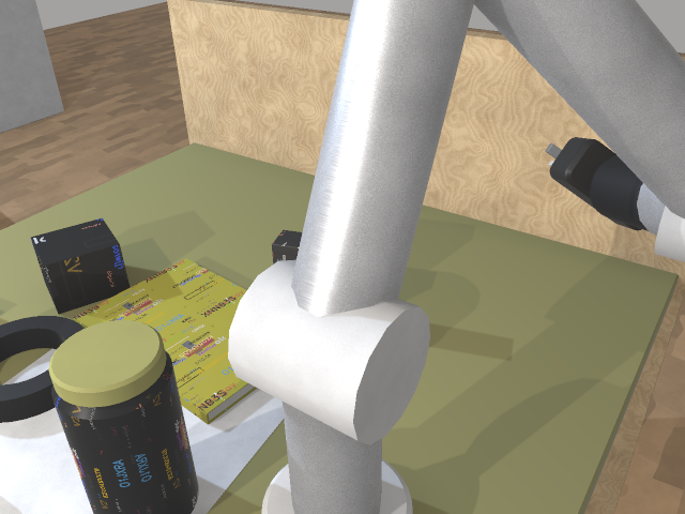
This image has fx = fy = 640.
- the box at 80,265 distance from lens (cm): 65.0
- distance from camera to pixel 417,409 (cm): 53.8
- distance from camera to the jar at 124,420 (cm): 37.3
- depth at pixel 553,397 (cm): 54.6
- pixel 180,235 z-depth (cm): 79.6
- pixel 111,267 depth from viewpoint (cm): 66.9
